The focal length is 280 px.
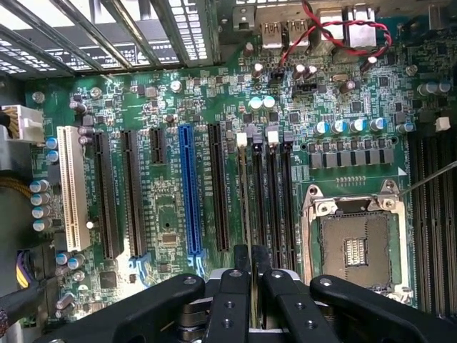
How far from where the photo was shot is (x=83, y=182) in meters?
0.201

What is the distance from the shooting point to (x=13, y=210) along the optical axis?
7.58 inches

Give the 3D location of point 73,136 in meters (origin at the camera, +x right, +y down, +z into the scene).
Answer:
(-0.107, -0.026, 0.193)

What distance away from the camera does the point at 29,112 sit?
0.191 metres

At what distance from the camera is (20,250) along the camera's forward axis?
0.596ft

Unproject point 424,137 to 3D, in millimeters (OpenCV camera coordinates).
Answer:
(141, -27, 199)

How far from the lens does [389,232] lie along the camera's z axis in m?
0.206

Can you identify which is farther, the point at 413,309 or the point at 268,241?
the point at 268,241

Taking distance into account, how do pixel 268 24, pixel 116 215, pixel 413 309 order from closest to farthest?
pixel 413 309
pixel 268 24
pixel 116 215

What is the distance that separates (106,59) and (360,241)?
0.753ft

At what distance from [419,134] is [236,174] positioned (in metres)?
0.134

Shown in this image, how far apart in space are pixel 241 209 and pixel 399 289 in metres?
0.132

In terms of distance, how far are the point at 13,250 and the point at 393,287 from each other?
27.1 cm

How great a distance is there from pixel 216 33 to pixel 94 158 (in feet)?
0.386

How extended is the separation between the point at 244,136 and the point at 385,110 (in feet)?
0.355

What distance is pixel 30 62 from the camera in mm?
176

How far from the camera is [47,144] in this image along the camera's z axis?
7.77 inches

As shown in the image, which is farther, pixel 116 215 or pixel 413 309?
pixel 116 215

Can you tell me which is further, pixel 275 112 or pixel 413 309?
pixel 275 112

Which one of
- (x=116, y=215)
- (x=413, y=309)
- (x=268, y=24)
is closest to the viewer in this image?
(x=413, y=309)

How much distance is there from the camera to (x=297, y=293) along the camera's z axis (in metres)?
0.095

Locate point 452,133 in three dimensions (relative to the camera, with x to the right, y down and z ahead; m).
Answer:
(0.161, -0.029, 0.199)

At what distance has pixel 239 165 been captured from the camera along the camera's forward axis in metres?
0.204
